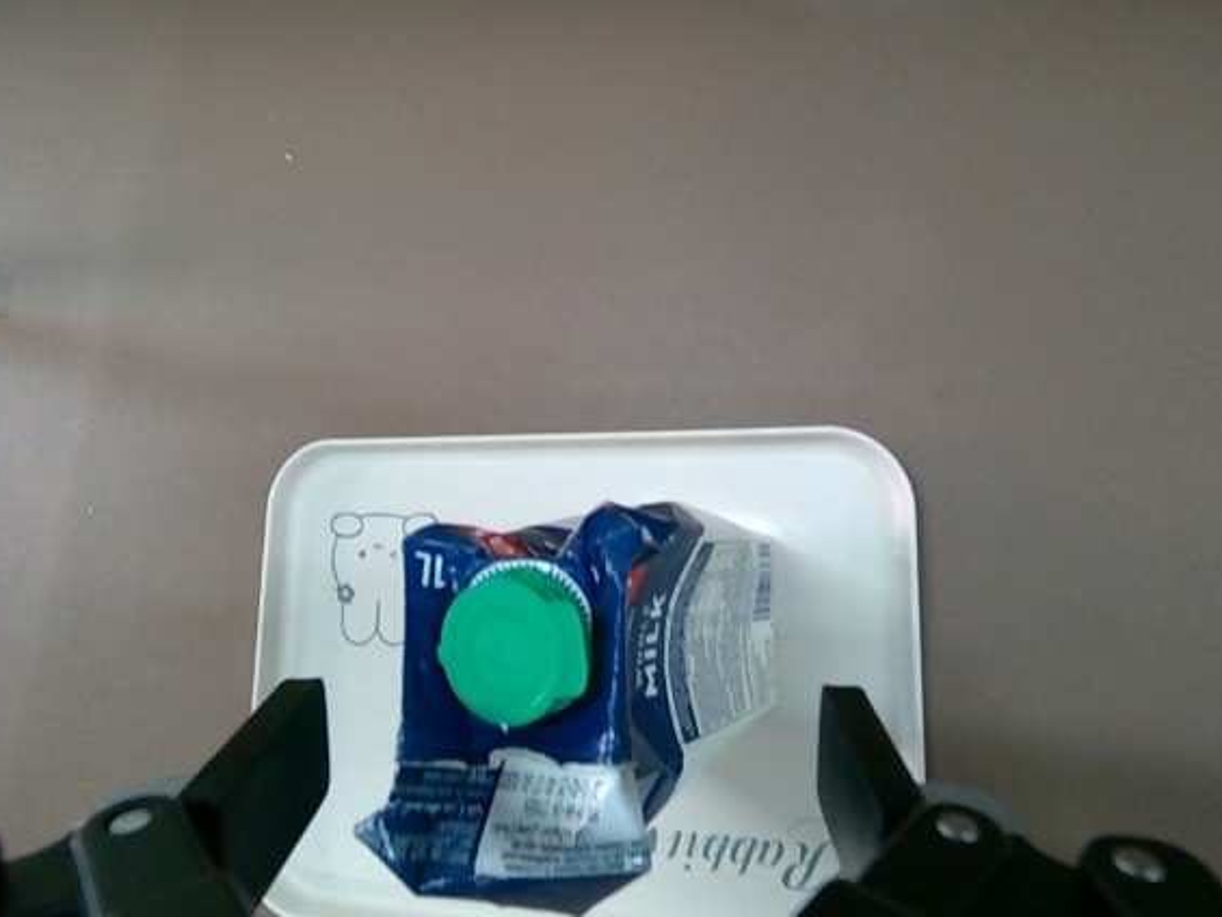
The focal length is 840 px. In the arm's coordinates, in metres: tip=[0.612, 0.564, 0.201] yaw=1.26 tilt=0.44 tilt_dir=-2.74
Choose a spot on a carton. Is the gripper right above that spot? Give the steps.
Carton: at (567, 745)
Where the gripper would land: (595, 700)
Error right in the image ~ -0.006 m
Error up in the image ~ -0.008 m
Image right, in the arm's axes = (cos(yaw), sin(yaw)) = (cos(1.26), sin(1.26)) = (0.306, 0.952)
Image up, in the arm's axes = (-sin(yaw), cos(yaw)) = (-0.952, 0.306)
Move = error right * image right + error up * image up = -0.006 * (0.306, 0.952) + (-0.008) * (-0.952, 0.306) = (0.006, -0.008) m
New position = tip + move = (0.612, 0.564) + (0.006, -0.008) = (0.618, 0.556) m
Distance to move = sqrt(0.006**2 + (-0.008)**2) = 0.010 m
Lined up (within 0.02 m)? 0.010 < 0.02, so yes
